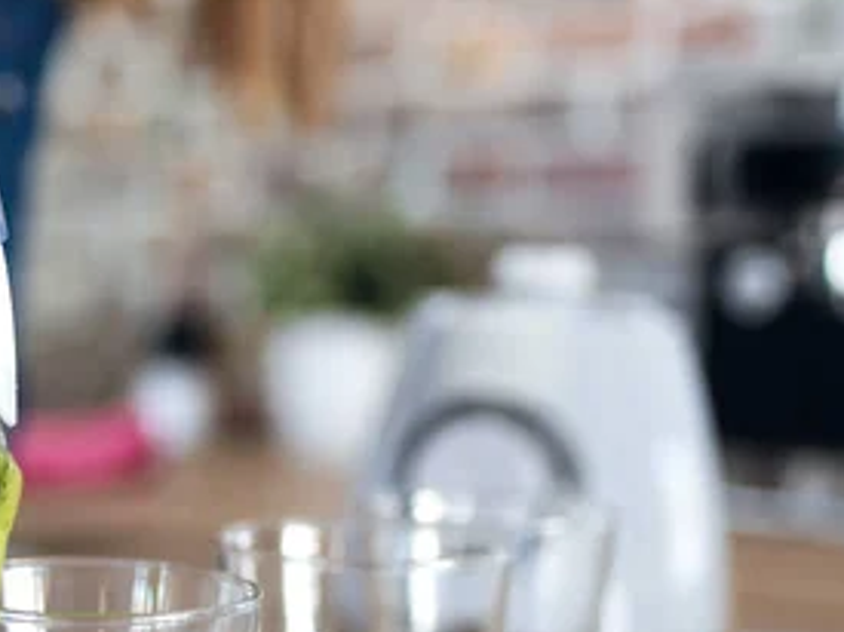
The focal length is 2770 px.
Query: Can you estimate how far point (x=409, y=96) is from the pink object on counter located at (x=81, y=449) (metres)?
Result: Around 0.73 m.
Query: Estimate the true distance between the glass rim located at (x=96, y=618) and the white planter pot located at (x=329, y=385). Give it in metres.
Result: Around 1.06 m.
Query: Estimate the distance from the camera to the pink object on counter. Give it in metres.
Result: Around 1.50 m.
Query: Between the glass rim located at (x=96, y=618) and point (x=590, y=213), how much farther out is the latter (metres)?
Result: Around 1.30 m.
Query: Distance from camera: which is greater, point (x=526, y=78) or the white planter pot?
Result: Point (x=526, y=78).
